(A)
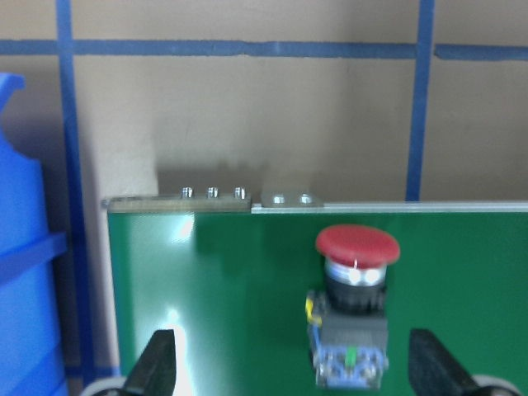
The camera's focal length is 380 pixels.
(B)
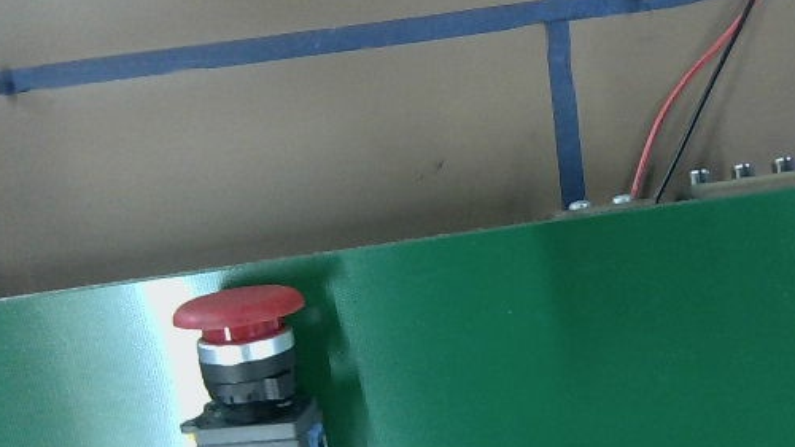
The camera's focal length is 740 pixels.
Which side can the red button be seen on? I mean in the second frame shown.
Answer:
left
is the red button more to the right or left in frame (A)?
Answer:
right
